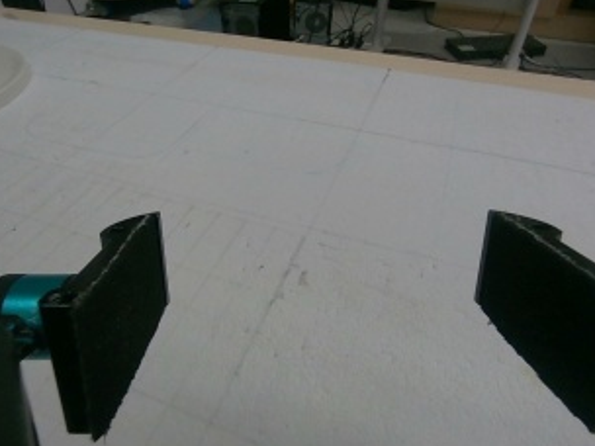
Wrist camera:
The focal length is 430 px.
how far apart point column 206, row 71 and point column 464, row 382
Report lengths in centimetres. Answer in a sentence.
A straight line from point column 206, row 71 to point column 464, row 382 would be 37.7 cm long.

Please tell me the depth of point column 206, row 71 as seen from the camera. Report lengths in centimetres. Answer in a sentence.
Measured from the camera, point column 206, row 71 is 43.9 cm away.

Is point column 396, row 257 nearer than 30 cm to the camera or not?
yes

Tell me the distance from the viewpoint to point column 576, row 212. Report lengths in centimetres. Answer in a sentence.
Measured from the camera, point column 576, row 212 is 27.8 cm away.

Point column 228, row 321 vs point column 474, row 169, which is nearer the lens? Answer in a sentence.
Measured from the camera, the closer of point column 228, row 321 and point column 474, row 169 is point column 228, row 321.

Need depth of point column 464, row 382 from the camera. Report lengths in centimetres. Answer in a sentence.
The distance between the lens and point column 464, row 382 is 19.3 cm.

Guess how far point column 81, row 370 is from the lens. Report lengths in centimetres. Tell me briefly.
Point column 81, row 370 sits 6.5 cm from the camera.

